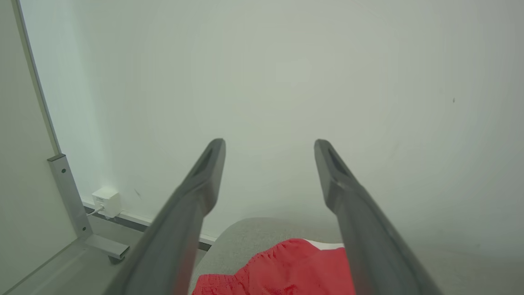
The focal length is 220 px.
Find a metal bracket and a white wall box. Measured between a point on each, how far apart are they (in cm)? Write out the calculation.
Metal bracket: at (72, 198), depth ≈ 65.6 cm
White wall box: at (106, 201), depth ≈ 78.2 cm
Gap across the image ≈ 4.7 cm
Depth gap = 78.2 - 65.6 = 12.6 cm
Straight-line distance = sqrt(gap across the image^2 + depth gap^2) = sqrt(4.7^2 + 12.6^2) = 13.4 cm
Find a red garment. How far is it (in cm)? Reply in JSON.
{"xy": [284, 267], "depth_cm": 30.0}
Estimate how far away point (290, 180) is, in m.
0.596
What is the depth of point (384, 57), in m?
0.453
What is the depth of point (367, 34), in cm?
44.9
